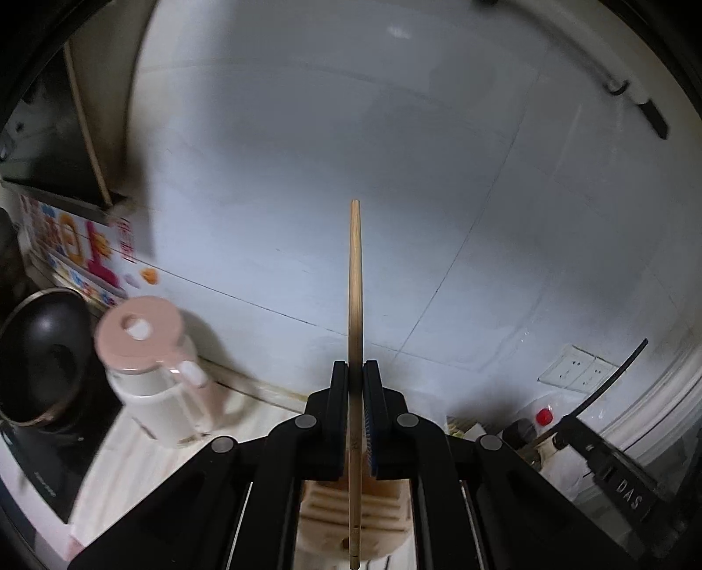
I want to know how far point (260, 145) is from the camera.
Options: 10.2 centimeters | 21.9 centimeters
21.9 centimeters
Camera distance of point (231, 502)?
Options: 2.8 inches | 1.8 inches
1.8 inches
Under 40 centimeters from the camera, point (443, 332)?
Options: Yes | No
Yes
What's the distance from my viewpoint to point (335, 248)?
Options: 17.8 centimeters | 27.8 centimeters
27.8 centimeters
